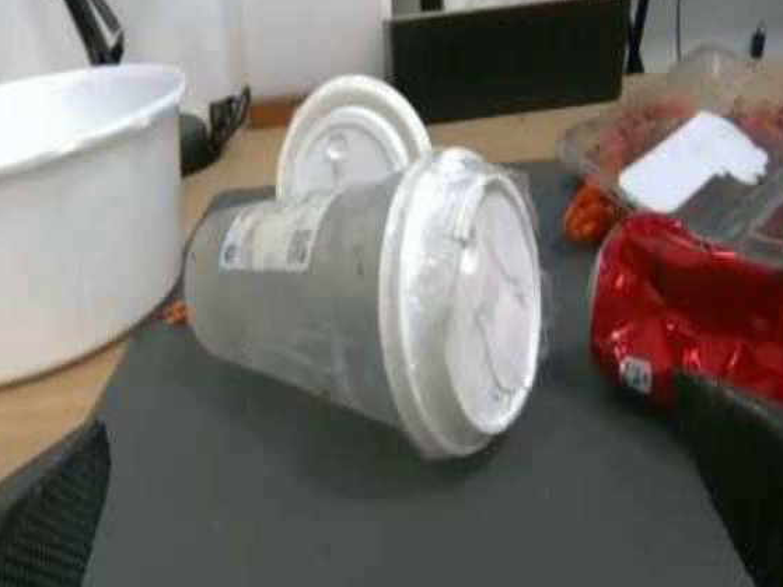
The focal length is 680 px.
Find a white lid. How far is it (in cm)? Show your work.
Location: (356, 133)
Edge pixels: (283, 143), (418, 117)
Size in the image = sqrt((418 - 283)^2 + (143 - 117)^2) = 137 px
Real size ≈ 7.2 cm
Distance from the camera = focal length * real size / size in the image = 680 * 7.2 / 137 = 35.7 cm
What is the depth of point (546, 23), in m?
0.635
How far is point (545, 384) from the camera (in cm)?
29.6
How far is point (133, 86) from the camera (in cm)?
46.3
